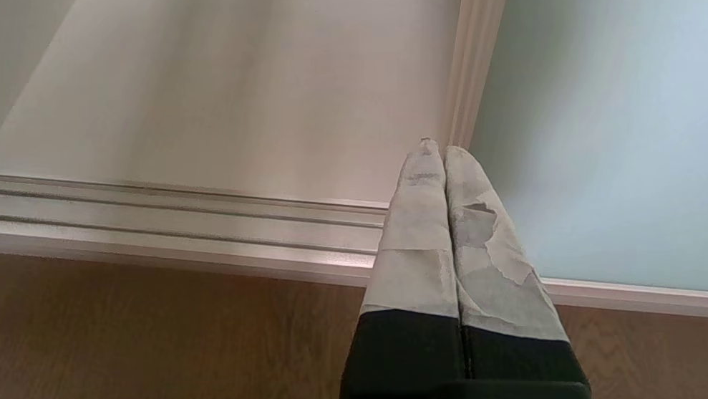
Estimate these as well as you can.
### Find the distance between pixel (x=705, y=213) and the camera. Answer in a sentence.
The camera is 38.7cm from pixel (x=705, y=213).

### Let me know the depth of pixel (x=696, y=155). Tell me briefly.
Looks like 31.2cm.

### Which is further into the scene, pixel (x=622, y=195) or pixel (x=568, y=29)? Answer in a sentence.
Pixel (x=622, y=195) is deeper.

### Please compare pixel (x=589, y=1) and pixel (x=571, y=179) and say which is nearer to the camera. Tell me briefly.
Pixel (x=589, y=1), it seems.

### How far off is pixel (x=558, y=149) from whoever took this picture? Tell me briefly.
32.2cm from the camera.

